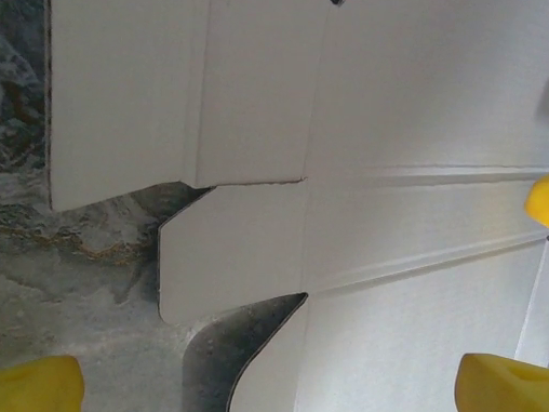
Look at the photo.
(1) In this picture, how far from the camera is the surface at x=42, y=29? Answer in m. Answer in JSON.
Solution: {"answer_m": 0.085}
(2) Tell me how far into the scene the surface at x=496, y=158 sits, measured from the camera. Answer in m. Answer in JSON.
Solution: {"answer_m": 0.205}
(3) What is the true 3D distance from the surface at x=524, y=36 to the surface at x=42, y=29? Answer in m. Answer in JSON.
Solution: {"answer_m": 0.200}
(4) Of the surface at x=326, y=110 and the surface at x=208, y=169, which has the smaller depth? Answer in JSON.
Solution: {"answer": "surface at x=208, y=169"}
(5) depth of the surface at x=332, y=315
Answer in m. Answer in JSON.
Solution: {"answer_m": 0.158}
(6) I'd like the distance from the camera to the surface at x=524, y=36. Answer in m. Answer in JSON.
Solution: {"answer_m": 0.197}
